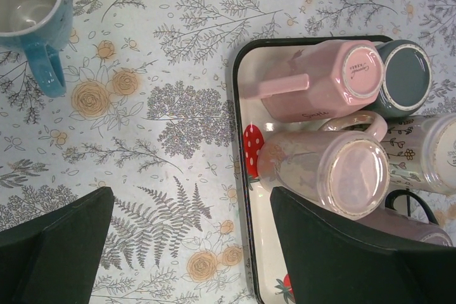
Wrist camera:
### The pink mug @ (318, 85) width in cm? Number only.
7

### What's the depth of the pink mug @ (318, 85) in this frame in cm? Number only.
25

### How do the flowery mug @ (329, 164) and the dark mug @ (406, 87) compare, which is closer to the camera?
flowery mug

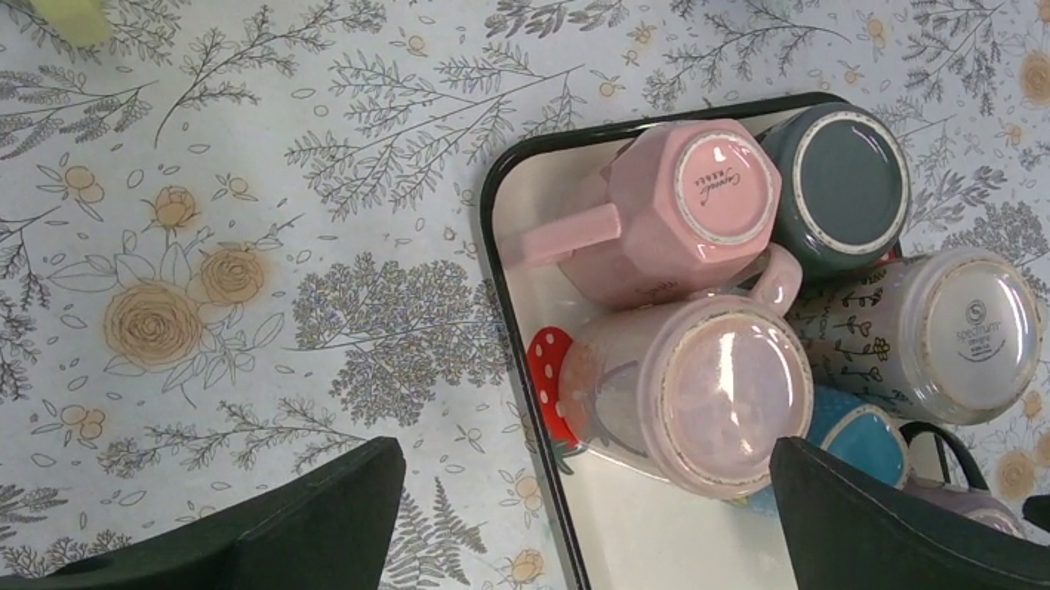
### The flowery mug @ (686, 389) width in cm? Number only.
8

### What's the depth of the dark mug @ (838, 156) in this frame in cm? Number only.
31

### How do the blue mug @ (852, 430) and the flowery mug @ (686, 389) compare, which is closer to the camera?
flowery mug

